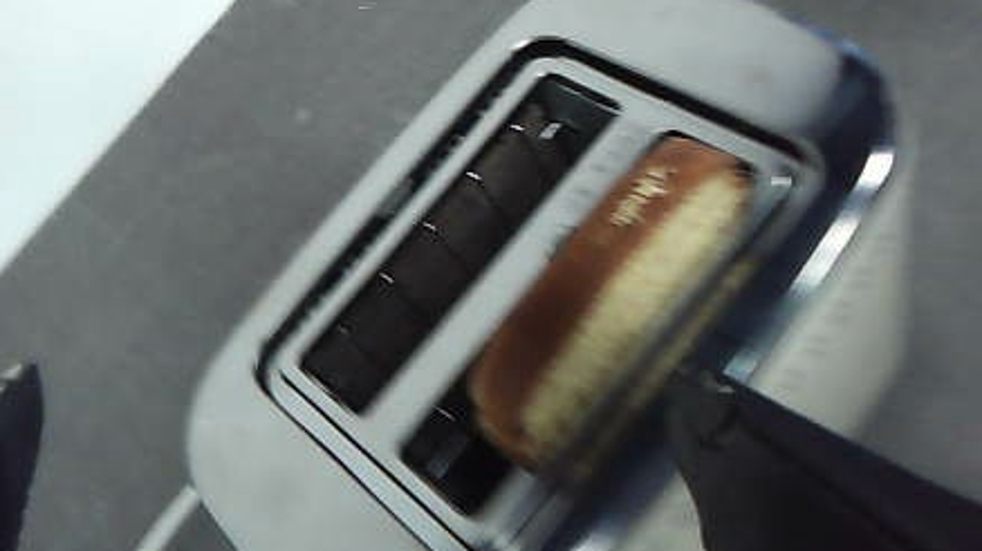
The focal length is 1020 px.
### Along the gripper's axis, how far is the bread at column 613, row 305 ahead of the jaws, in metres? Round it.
0.13

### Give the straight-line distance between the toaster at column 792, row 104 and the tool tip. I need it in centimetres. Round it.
24

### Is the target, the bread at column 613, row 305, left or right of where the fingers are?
right

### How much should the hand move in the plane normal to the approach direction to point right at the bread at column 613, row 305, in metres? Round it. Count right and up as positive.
[0.07, -0.05]

